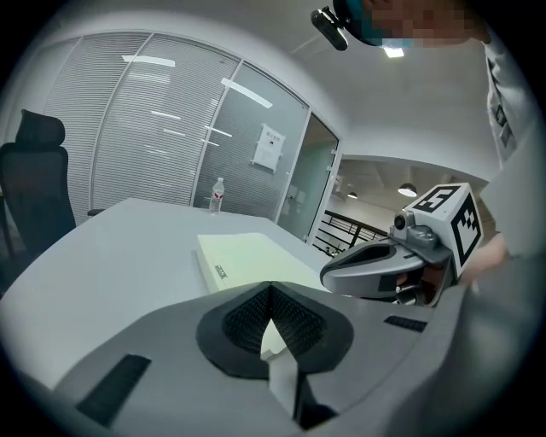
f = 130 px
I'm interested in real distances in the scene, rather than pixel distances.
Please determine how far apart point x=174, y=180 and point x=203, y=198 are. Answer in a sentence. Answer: In the real scene, point x=174, y=180 and point x=203, y=198 are separated by 32.7cm, point to point.
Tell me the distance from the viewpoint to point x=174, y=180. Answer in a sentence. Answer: Point x=174, y=180 has a depth from the camera of 98.7cm.
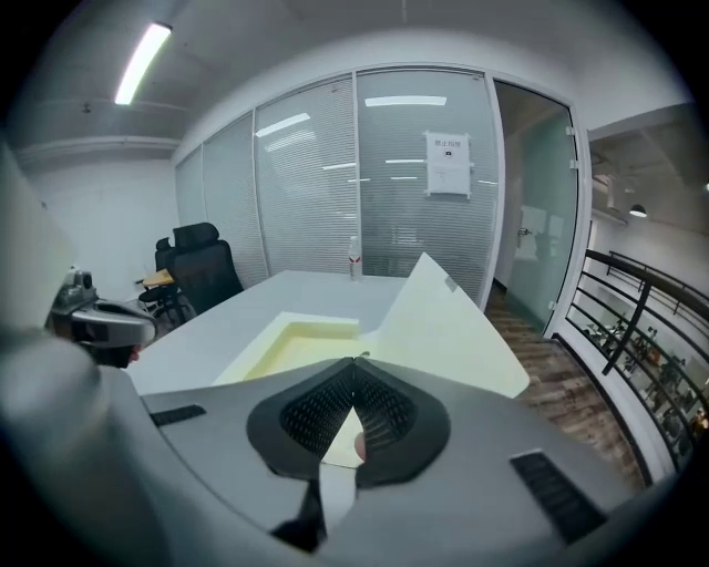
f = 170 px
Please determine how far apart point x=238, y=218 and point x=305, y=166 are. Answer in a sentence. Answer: In the real scene, point x=238, y=218 and point x=305, y=166 are separated by 98.1cm, point to point.
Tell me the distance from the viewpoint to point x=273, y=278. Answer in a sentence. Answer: Point x=273, y=278 has a depth from the camera of 91.0cm.
